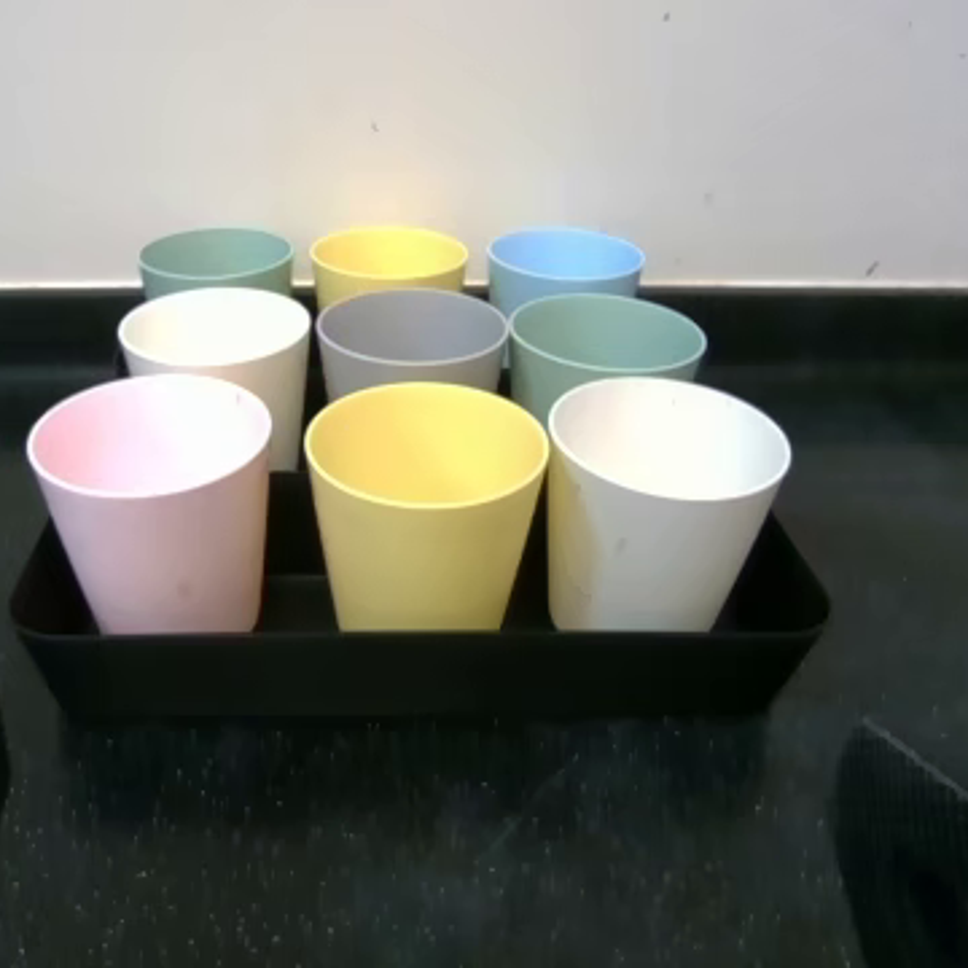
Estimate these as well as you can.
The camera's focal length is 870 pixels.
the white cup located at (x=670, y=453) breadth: 2.5 inches
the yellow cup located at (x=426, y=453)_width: 2.5 inches
